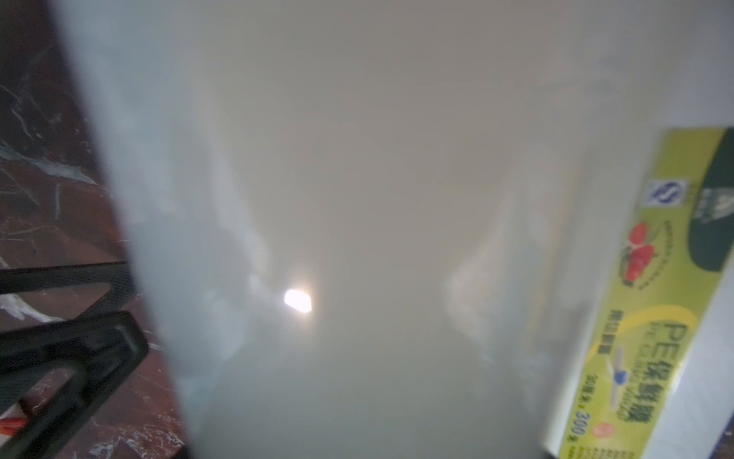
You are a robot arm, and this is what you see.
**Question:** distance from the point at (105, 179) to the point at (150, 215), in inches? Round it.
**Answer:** 1 inch

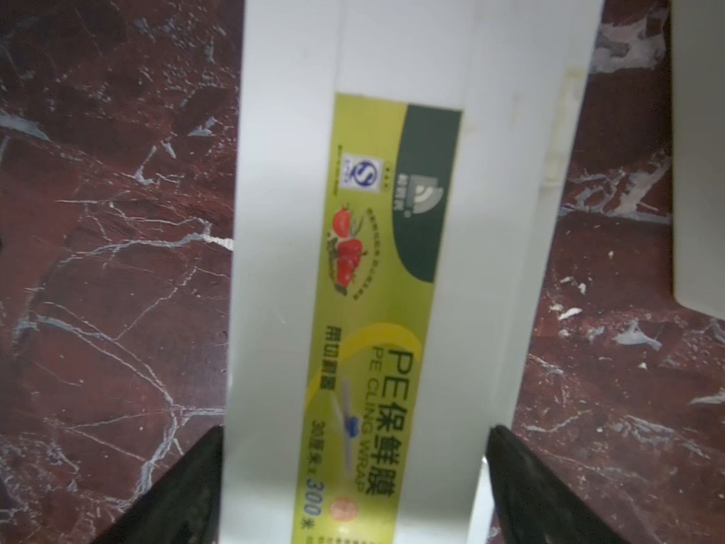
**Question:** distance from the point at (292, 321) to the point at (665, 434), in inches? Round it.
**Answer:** 9 inches

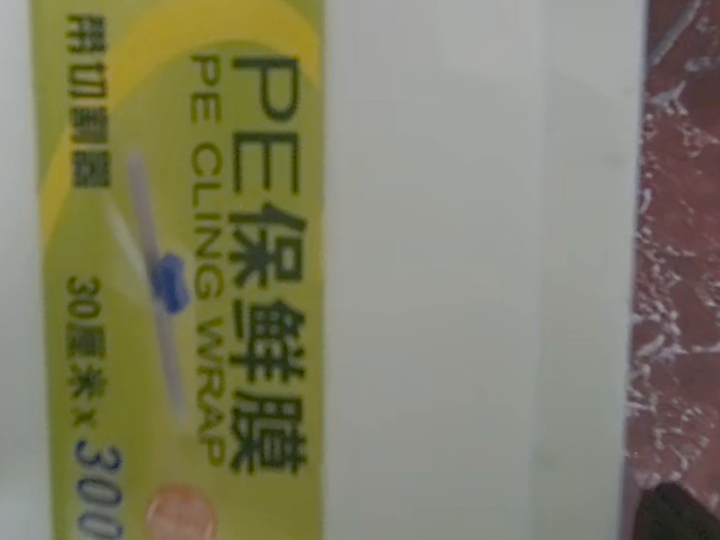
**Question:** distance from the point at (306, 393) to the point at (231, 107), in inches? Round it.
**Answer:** 1 inch

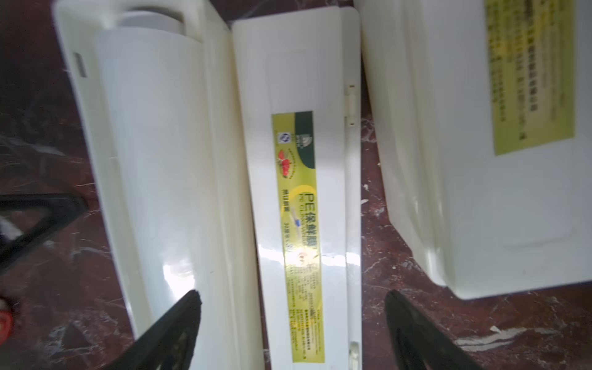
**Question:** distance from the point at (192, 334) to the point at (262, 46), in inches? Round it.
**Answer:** 6 inches

